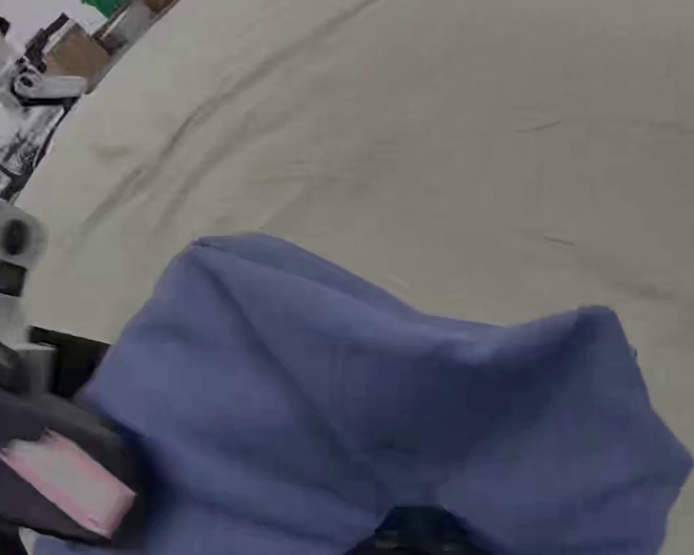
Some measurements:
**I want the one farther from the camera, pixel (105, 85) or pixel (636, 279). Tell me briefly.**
Pixel (105, 85), I'd say.

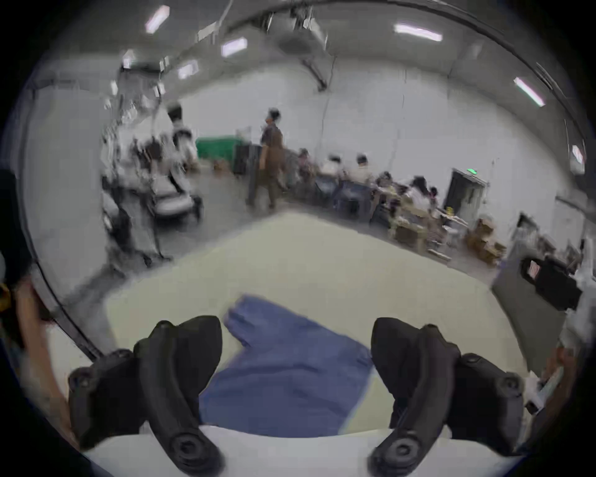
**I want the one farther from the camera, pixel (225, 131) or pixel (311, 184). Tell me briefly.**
Pixel (225, 131), I'd say.

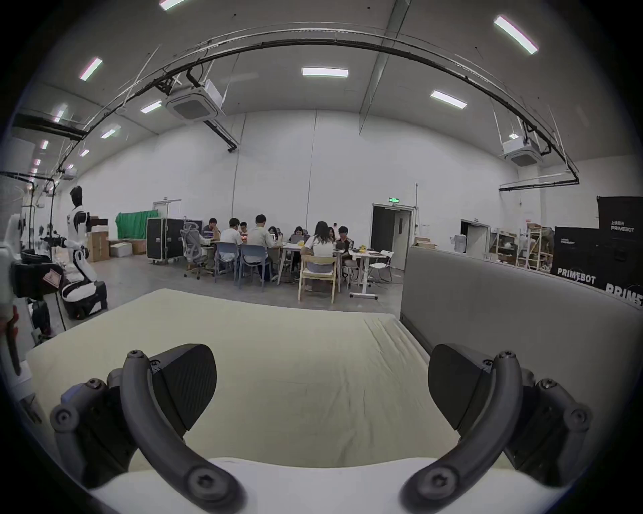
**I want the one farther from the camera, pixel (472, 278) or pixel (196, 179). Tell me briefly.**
Pixel (196, 179), I'd say.

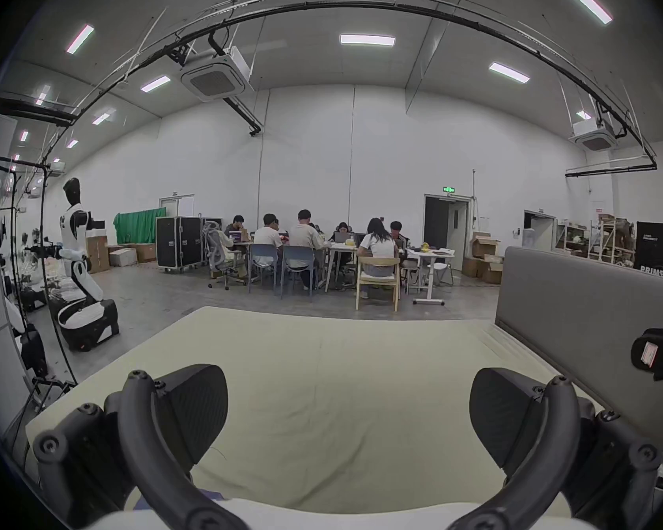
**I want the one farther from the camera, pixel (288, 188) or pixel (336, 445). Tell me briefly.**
Pixel (288, 188), I'd say.

